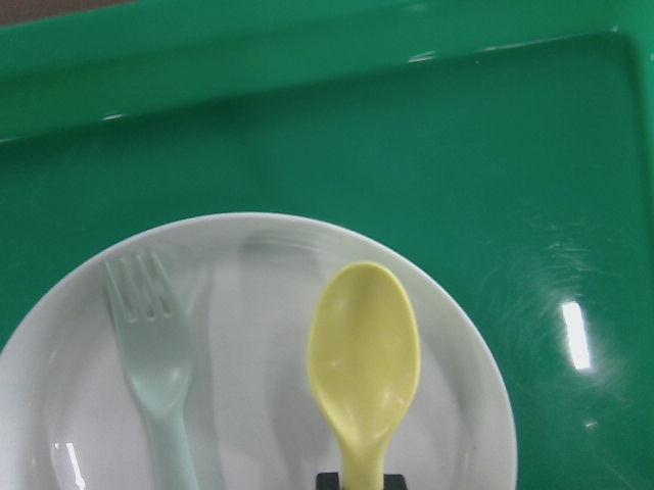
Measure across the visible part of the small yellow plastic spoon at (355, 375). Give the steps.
True size ~ 3.6 cm
Edge pixels: (309, 375), (418, 375)
Size in the image = 418 - 309 = 109 px
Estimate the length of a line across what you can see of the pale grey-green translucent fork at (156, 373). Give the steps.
True size ~ 2.5 cm
Edge pixels: (127, 379), (194, 366)
Size in the image = sqrt((194 - 127)**2 + (379 - 366)**2) = 68 px
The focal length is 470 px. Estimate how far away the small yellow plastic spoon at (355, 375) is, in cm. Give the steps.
Distance from the camera = focal length * true size / size in the image = 470 * 3.6 / 109 = 15.5 cm
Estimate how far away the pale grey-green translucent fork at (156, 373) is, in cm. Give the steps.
Distance from the camera = focal length * true size / size in the image = 470 * 2.5 / 68 = 17.3 cm
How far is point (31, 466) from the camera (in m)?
0.17
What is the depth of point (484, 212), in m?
0.18
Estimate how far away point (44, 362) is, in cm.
16.7
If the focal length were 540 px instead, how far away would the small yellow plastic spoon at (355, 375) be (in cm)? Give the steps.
Distance from the camera = focal length * true size / size in the image = 540 * 3.6 / 109 = 17.8 cm
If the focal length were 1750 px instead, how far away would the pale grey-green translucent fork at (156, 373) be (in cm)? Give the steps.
Distance from the camera = focal length * true size / size in the image = 1750 * 2.5 / 68 = 64.3 cm
